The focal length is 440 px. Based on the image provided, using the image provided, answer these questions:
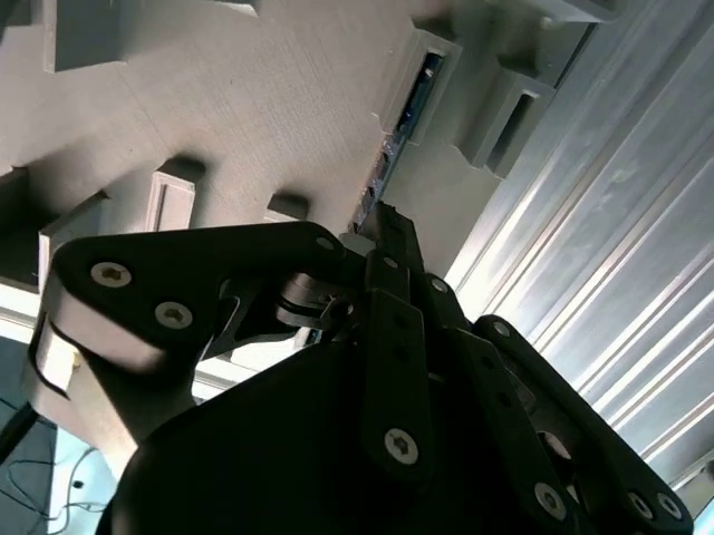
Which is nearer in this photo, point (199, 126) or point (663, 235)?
point (199, 126)

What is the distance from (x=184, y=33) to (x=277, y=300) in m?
0.116

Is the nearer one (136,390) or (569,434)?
(136,390)

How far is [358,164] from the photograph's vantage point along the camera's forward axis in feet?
0.616

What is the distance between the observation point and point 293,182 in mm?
192

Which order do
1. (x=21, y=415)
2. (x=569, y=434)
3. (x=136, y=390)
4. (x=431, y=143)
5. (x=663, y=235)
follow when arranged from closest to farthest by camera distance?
(x=136, y=390), (x=569, y=434), (x=431, y=143), (x=663, y=235), (x=21, y=415)

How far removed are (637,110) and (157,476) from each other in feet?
0.682

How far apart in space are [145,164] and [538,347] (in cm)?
21.8

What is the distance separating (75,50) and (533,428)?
0.555 ft

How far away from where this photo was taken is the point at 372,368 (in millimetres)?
79

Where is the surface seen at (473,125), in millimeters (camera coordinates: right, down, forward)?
(46, -54, 173)

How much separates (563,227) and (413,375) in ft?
0.511

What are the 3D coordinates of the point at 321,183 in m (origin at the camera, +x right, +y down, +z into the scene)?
(-0.015, -0.035, 0.192)

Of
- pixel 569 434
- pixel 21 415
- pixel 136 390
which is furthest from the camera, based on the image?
pixel 21 415

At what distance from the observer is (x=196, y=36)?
6.42 inches

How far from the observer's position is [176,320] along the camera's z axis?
0.251 feet

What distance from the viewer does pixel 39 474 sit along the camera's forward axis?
5.309 feet

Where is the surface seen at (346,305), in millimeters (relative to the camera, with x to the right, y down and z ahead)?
(-2, 11, 116)

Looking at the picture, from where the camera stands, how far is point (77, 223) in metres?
0.181

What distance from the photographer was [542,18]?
15.7 centimetres

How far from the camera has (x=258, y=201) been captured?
0.645ft

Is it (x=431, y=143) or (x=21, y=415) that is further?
(x=21, y=415)

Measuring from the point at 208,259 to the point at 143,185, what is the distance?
124 mm
